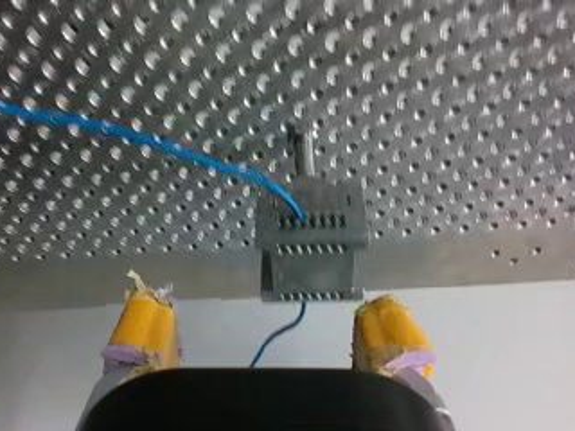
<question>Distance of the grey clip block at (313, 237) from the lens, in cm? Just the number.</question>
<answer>21.4</answer>
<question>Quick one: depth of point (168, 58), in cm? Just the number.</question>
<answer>30.1</answer>
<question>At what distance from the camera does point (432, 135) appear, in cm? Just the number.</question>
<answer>34.1</answer>
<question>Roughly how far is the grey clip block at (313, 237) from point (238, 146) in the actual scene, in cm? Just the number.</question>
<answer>14.8</answer>
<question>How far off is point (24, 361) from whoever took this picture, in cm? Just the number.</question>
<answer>82.0</answer>
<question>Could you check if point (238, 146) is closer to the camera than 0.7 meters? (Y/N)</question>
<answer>Y</answer>
